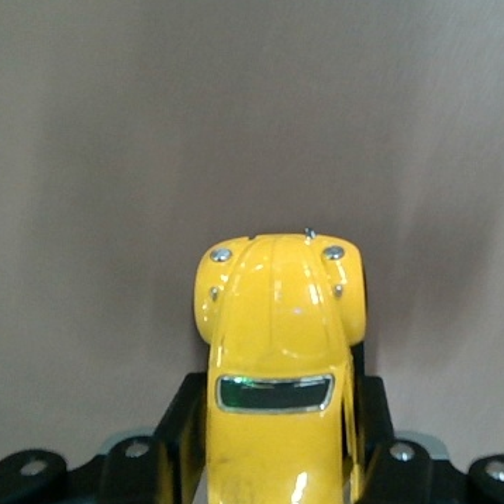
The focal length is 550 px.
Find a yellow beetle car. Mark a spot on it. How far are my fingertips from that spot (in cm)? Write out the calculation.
Where the fingertips would meet: pixel (287, 406), depth ≈ 16.4 cm
Yellow beetle car: pixel (280, 297), depth ≈ 13.8 cm
Forward = object depth − fingertip depth = 13.8 − 16.4 = -2.6 cm
Right of the fingertips ≈ 0.0 cm
Down from the fingertips ≈ -3.7 cm
Distance = √(forward² + right² + down²) = √((-2.6)² + 0.0² + (-3.7)²) = 4.5 cm
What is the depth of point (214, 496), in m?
0.128
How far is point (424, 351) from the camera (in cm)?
16.0
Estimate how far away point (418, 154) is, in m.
0.157
